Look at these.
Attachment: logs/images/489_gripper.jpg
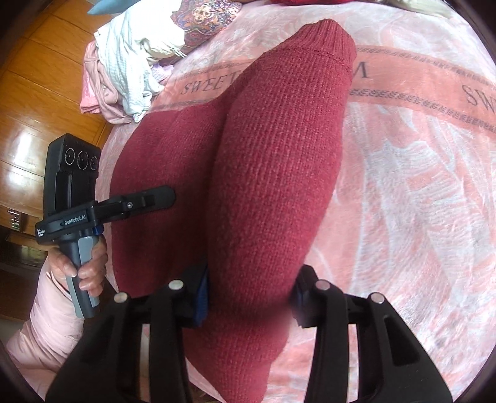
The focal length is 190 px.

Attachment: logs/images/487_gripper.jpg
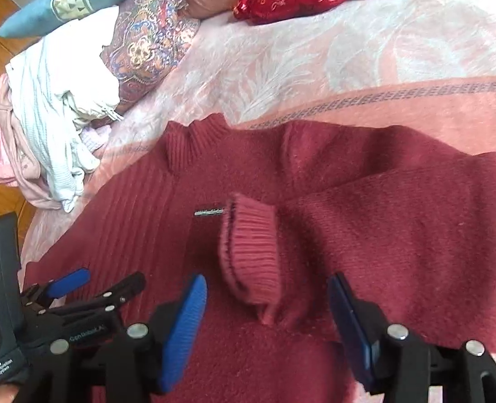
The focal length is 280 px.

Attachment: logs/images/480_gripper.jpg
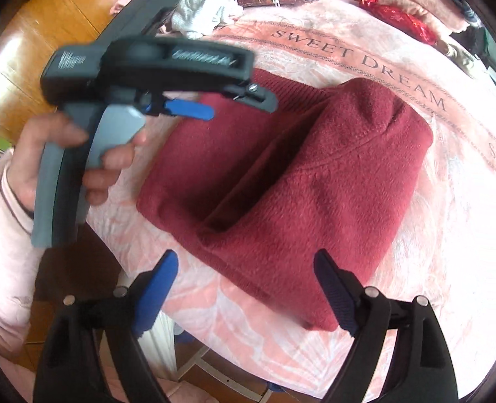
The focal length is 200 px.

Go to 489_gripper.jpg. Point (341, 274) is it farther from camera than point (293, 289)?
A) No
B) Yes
B) Yes
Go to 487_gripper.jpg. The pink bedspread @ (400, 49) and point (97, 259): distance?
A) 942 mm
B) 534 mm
B) 534 mm
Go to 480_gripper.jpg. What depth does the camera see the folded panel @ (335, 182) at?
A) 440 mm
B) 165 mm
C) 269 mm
B) 165 mm
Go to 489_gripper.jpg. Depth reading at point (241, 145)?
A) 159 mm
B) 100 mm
B) 100 mm
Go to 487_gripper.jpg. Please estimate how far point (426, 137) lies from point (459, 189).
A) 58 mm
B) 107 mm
A) 58 mm
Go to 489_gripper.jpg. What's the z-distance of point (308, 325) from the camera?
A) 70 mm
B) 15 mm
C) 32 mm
A) 70 mm
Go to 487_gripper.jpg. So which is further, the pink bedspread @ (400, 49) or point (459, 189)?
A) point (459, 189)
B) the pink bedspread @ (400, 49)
B) the pink bedspread @ (400, 49)
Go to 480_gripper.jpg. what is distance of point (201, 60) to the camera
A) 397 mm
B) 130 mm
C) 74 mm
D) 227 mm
C) 74 mm
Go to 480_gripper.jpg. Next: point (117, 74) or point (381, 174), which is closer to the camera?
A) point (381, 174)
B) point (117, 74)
B) point (117, 74)
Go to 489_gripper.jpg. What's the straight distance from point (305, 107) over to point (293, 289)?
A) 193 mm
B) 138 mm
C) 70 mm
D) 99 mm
D) 99 mm
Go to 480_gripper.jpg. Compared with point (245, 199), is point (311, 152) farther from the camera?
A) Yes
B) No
B) No
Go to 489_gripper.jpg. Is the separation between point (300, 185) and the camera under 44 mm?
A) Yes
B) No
B) No
